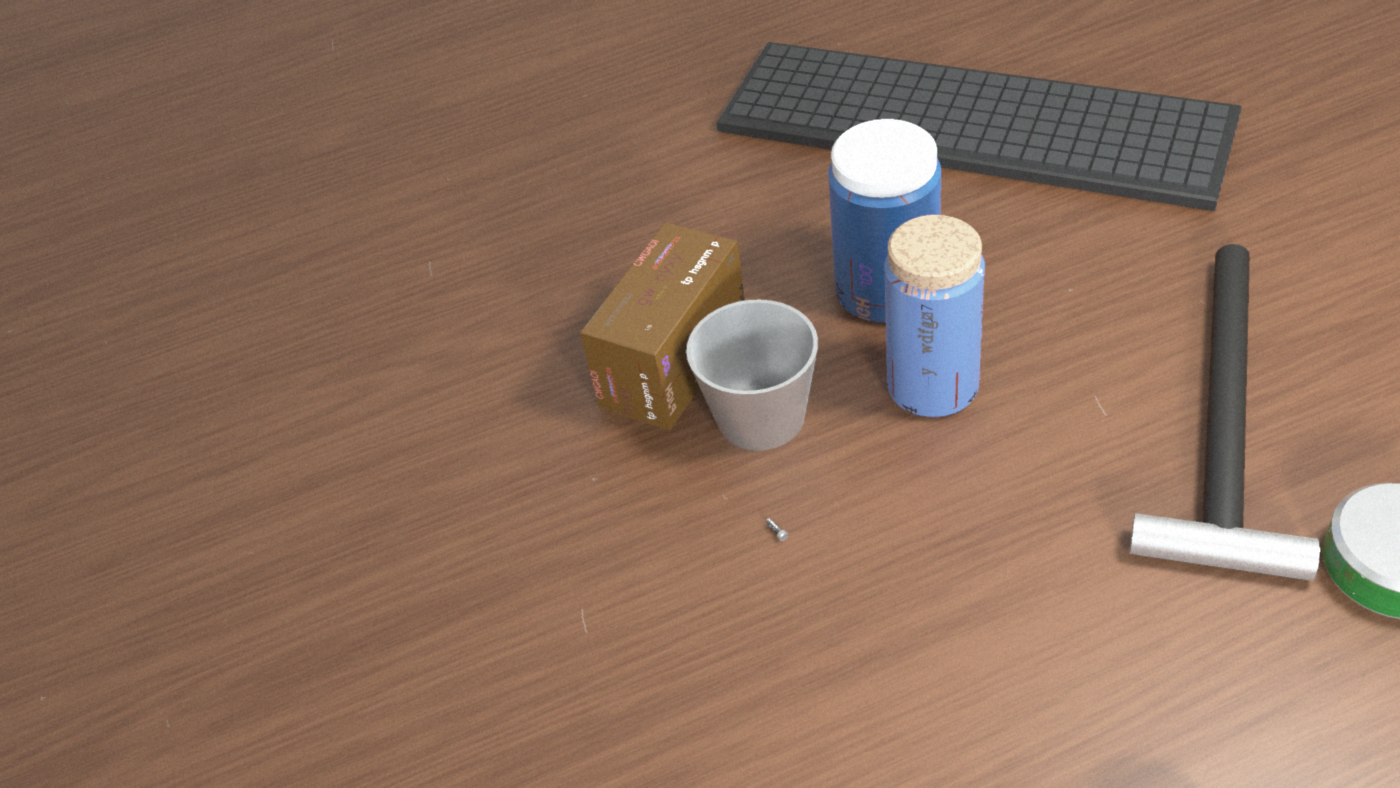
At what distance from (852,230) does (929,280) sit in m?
0.122

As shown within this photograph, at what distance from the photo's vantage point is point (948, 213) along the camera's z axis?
1140 millimetres

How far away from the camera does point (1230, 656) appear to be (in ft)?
2.746

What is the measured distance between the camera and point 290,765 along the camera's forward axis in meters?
0.862

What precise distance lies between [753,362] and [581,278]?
198 millimetres

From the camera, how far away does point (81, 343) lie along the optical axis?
1157 mm

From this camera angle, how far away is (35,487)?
105.0 centimetres

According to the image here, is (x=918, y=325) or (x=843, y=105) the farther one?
(x=843, y=105)

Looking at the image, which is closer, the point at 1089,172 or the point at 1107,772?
the point at 1107,772

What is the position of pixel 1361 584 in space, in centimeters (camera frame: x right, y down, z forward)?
(40.2, 11.6, 83.4)

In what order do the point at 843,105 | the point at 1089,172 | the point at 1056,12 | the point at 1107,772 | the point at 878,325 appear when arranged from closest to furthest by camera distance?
the point at 1107,772
the point at 878,325
the point at 1089,172
the point at 843,105
the point at 1056,12

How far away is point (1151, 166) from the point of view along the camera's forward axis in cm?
112.5

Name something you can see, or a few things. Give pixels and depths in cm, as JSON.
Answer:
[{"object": "jar", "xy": [876, 201], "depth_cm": 97.3}]

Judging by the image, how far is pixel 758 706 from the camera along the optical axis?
2.793 ft

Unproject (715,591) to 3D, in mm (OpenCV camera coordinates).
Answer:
(10, 131, 913)

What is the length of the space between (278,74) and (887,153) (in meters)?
0.722

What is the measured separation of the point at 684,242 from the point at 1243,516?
43.5 centimetres

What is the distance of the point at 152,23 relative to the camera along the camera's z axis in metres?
1.503
